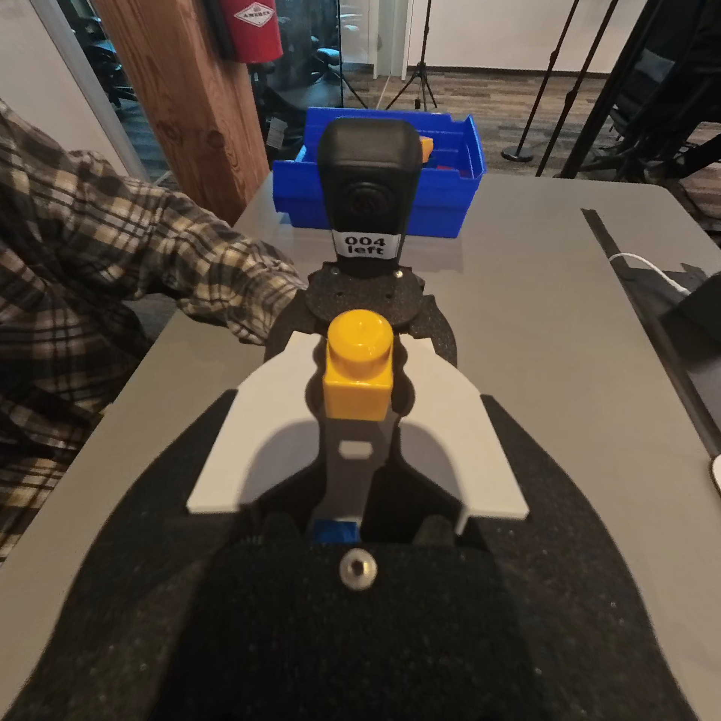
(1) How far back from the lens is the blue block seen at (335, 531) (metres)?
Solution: 0.200 m, roughly.
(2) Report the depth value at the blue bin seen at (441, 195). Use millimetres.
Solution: I'd estimate 416 mm.
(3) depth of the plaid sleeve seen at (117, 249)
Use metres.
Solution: That's 0.329 m.
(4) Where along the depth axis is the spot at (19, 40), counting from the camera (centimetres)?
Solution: 132.4 cm, roughly.
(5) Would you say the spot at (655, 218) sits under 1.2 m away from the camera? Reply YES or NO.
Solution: YES
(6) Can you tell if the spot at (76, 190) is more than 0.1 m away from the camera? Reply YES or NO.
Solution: YES
